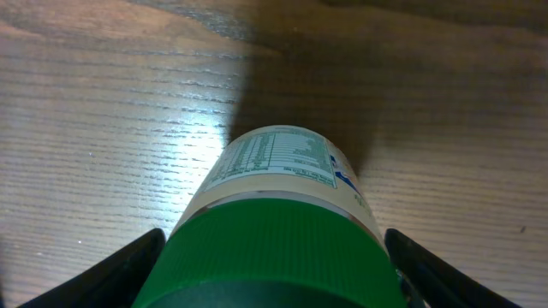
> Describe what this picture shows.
A labelled container with a green lid is seen from above between two dark gripper fingers, over a brown wood-grain surface.
> Where along the depth axis is the worktop at 102,111, counting from the camera?
About 12.8 centimeters
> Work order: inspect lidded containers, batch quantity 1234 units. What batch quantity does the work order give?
1234 units
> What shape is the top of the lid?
Round, like a disc.
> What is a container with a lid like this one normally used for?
It is used to store its contents and keep them closed in.
